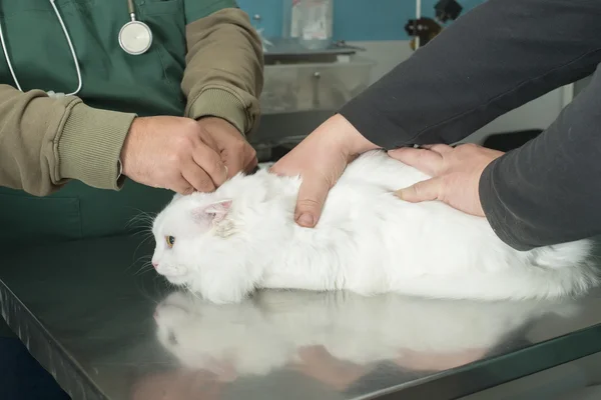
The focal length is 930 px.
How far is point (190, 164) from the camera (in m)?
1.037
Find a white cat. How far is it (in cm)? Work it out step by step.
Position in the image: (351, 244)
Edges: (152, 229), (591, 265)
Span in pixels = sqrt((591 - 152)^2 + (265 - 229)^2) = 440 px
Actual span ≈ 50.0 cm
Depth = focal length * actual span / span in pixels = 930 * 50.0 / 440 = 105.7 cm
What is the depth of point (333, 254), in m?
1.056
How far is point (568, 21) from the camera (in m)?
1.003
